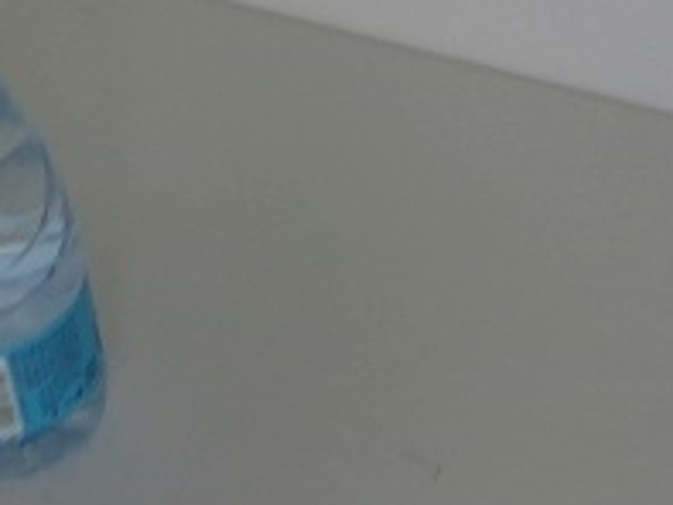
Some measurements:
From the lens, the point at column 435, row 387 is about 50.1 centimeters away.
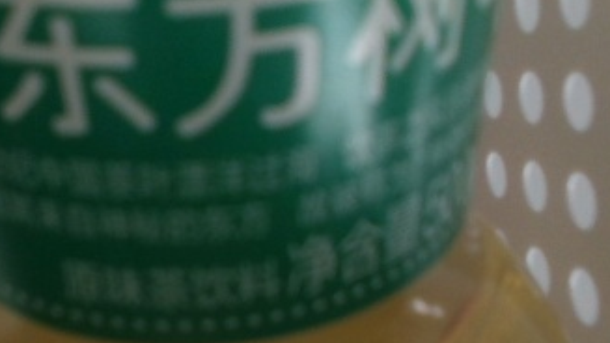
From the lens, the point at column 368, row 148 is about 26.9 centimeters away.
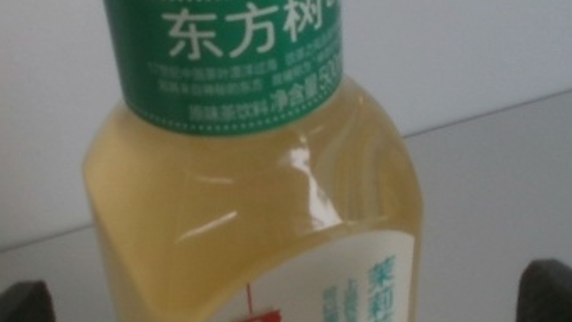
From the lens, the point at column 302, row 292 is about 13.3 centimeters away.
